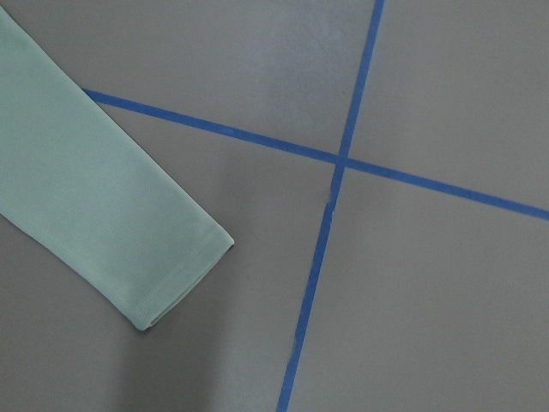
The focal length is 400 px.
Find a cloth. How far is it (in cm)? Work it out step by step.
Position in the image: (82, 189)
Edges: (18, 226), (117, 126)
Size in the image = sqrt((117 - 18)**2 + (226 - 126)**2) = 141 px
Real size ~ 13.6 cm
Depth = focal length * real size / size in the image = 400 * 13.6 / 141 = 38.6 cm
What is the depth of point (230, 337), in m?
0.384
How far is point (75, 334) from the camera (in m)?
0.377
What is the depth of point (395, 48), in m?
0.426
